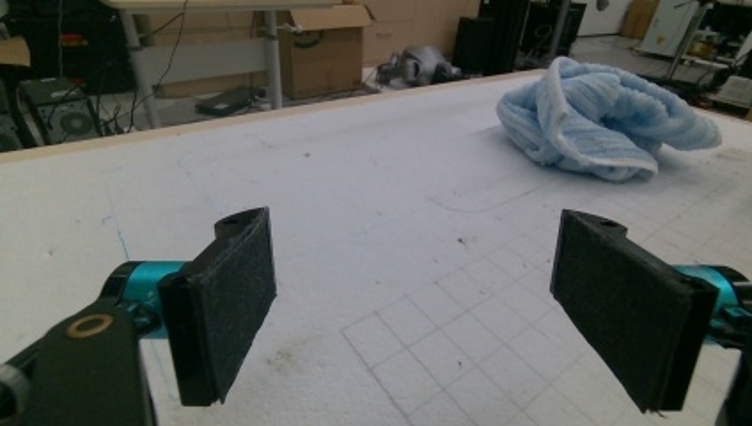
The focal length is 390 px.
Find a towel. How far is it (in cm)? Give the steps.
Location: (591, 119)
Endpoints: (502, 98), (711, 147)
Span in pixels = sqrt((711 - 502)^2 + (147 - 98)^2) = 215 px
Actual span: about 18.1 cm
Distance = focal length * actual span / span in pixels = 390 * 18.1 / 215 = 32.8 cm
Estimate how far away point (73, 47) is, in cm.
194.9
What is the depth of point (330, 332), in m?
0.176
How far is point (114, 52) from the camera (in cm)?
205.5
